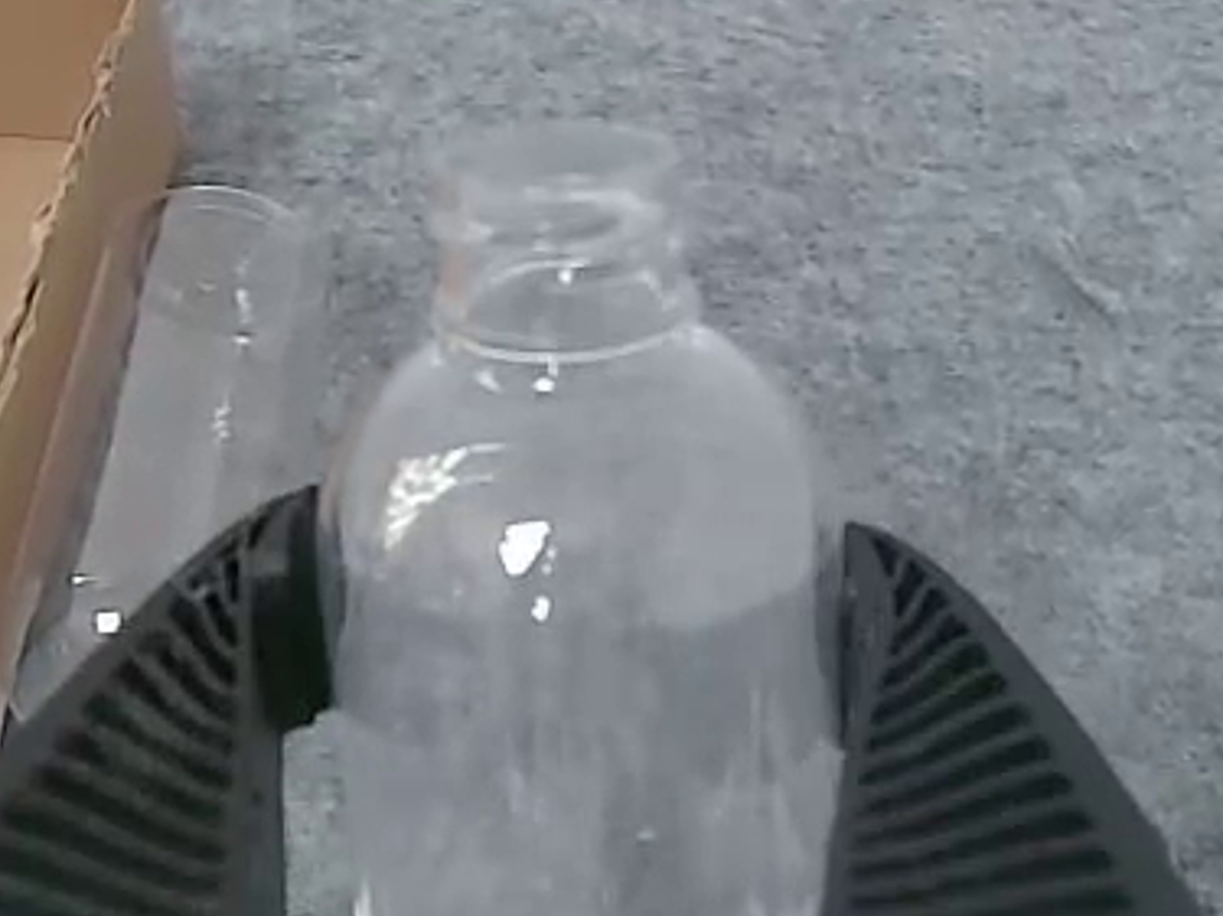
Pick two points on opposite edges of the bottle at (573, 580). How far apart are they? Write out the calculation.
Physical size ≈ 4.1 cm
Endpoints: (338, 585), (821, 575)
Apparent size = sqrt((821 - 338)^2 + (585 - 575)^2) = 483 px
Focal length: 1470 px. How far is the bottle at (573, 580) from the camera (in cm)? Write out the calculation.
Depth = focal length * physical size / apparent size = 1470 * 4.1 / 483 = 12.5 cm
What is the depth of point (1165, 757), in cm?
24.8
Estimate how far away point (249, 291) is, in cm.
28.4
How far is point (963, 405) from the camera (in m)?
0.302
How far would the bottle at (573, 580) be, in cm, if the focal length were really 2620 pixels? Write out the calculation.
Depth = focal length * physical size / apparent size = 2620 * 4.1 / 483 = 22.2 cm
